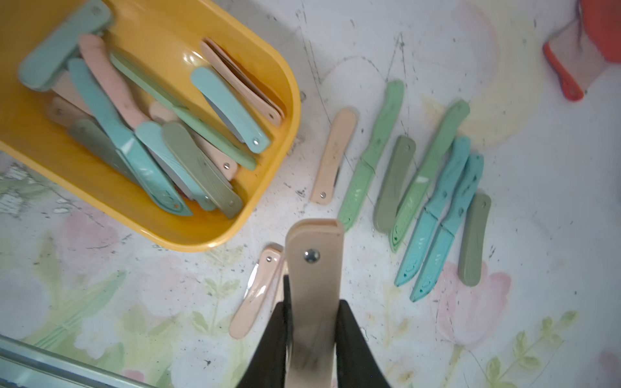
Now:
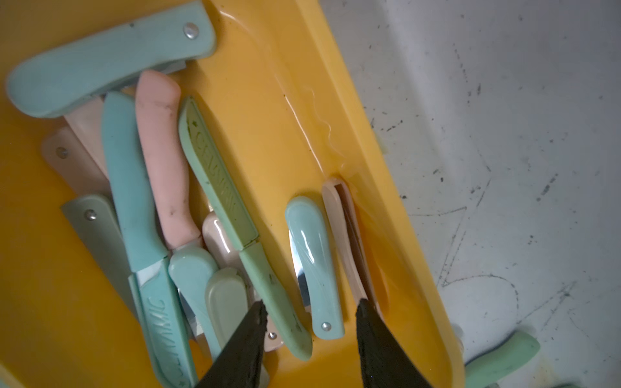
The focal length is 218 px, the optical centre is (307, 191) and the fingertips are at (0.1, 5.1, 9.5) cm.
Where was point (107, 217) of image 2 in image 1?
[93, 126]
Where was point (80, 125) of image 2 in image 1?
[62, 90]
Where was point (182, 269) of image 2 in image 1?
[144, 131]
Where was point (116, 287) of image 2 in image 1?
[113, 165]
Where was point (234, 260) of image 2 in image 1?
[174, 119]
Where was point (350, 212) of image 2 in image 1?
[221, 53]
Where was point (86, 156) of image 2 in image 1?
[72, 107]
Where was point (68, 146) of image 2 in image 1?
[60, 106]
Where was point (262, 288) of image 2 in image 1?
[196, 125]
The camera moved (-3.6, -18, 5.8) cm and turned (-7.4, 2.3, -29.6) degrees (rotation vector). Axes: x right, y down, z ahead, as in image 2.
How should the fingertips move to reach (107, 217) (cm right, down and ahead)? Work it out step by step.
Same point in image 1: (93, 126)
Lens distortion: small
With the camera's turn undone = (93, 126) rotated by (7.4, -2.3, 29.6) degrees = (132, -23)
Parallax in y = -23 - 217 = -240 px
Pixels from centre = -23 - 191 = -214 px
Depth = (focal length * move down - pixels from centre * move ahead) / parallax = (218 * (-18) - (-214) * 5.8) / (-240) = (-3924 - (-1241.2)) / (-240) = -2682.8 / (-240) = 11.2 cm
Right of the camera = (x - centre x) * depth / focal length = (107 - 307) * 11.2 / 218 = -10.3 cm
Down from the camera = (y - centre y) * depth / focal length = (217 - 191) * 11.2 / 218 = 1.3 cm
From the fingertips = (right, down, depth) - fingertips = (-10.3, 1.3, 11.2) - (0.1, 5.1, 9.5) = (-10.4, -3.8, 1.7) cm
Between the fingers? no
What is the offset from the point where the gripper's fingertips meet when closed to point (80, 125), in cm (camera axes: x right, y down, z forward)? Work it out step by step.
Same point in image 1: (62, 90)
Lens distortion: small
With the camera's turn undone = (62, 90) rotated by (7.4, -2.3, 29.6) degrees = (116, -84)
Parallax in y = -84 - 125 = -209 px
Pixels from centre = -84 - 191 = -275 px
Depth = (focal length * move down - pixels from centre * move ahead) / parallax = (218 * (-18) - (-275) * 5.8) / (-209) = (-3924 - (-1595)) / (-209) = -2329 / (-209) = 11.1 cm
Right of the camera ≈ -11.6 cm
Down from the camera ≈ -3.1 cm
From the fingertips = (right, down, depth) - fingertips = (-11.6, -3.1, 11.1) - (0.1, 5.1, 9.5) = (-11.7, -8.2, 1.6) cm
Between the fingers? no
